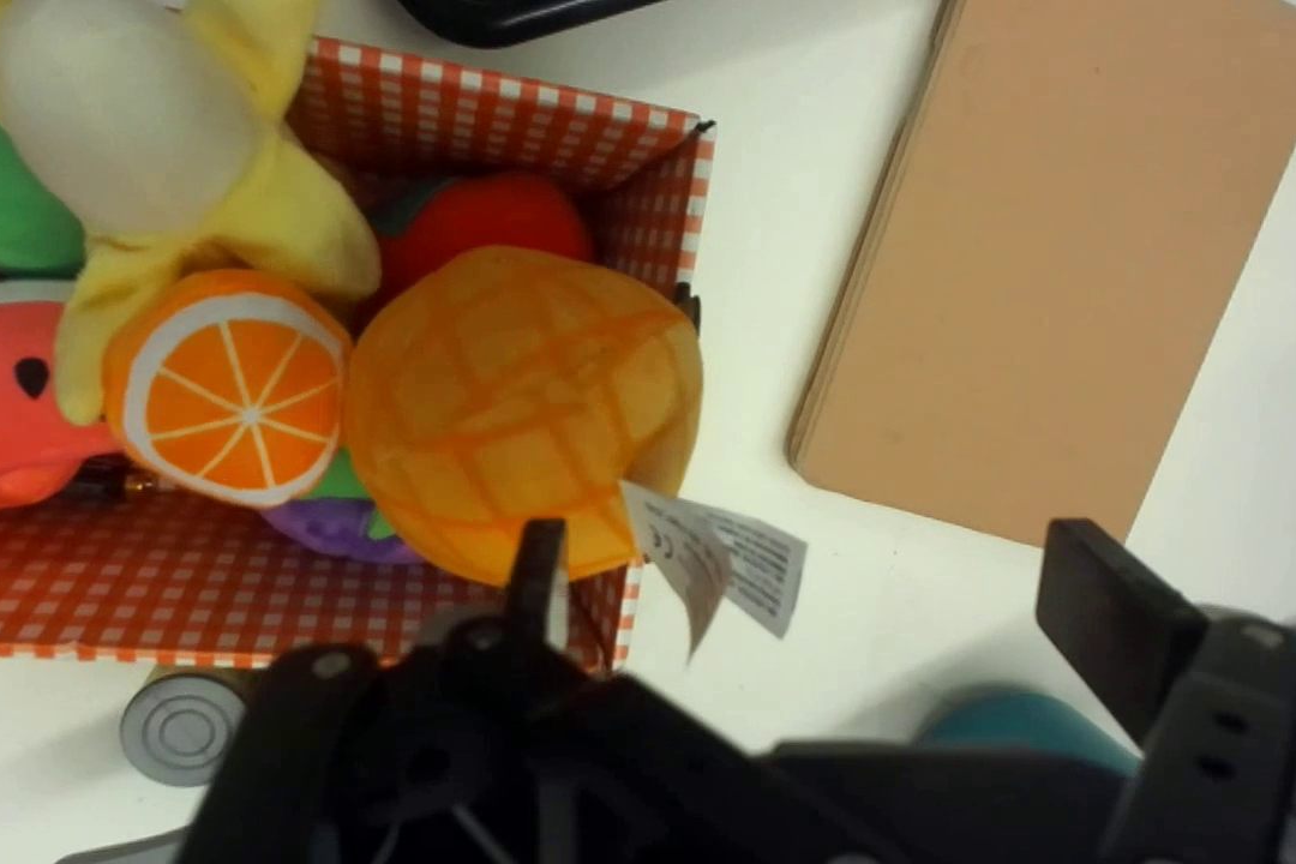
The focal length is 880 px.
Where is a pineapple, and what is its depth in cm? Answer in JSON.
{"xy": [525, 409], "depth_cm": 17.9}
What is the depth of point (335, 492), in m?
0.26
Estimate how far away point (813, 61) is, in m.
0.35
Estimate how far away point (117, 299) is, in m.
0.21
